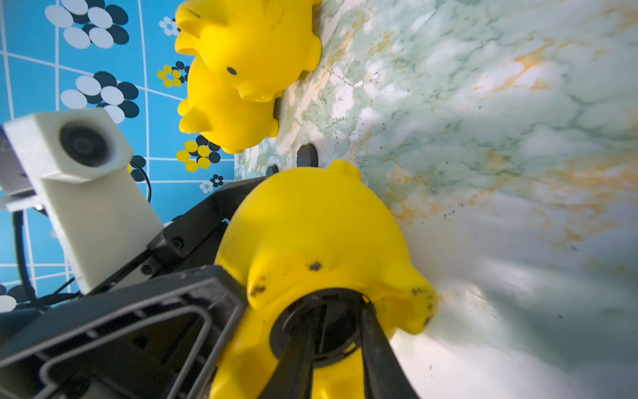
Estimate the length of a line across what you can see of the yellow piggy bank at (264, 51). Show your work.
Real span ≈ 12.8 cm
Edges: (177, 51), (321, 51)
Span in the image = 321 - 177 = 144 px
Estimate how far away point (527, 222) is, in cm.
9.0
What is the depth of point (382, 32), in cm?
14.9
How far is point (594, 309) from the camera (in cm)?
7.5
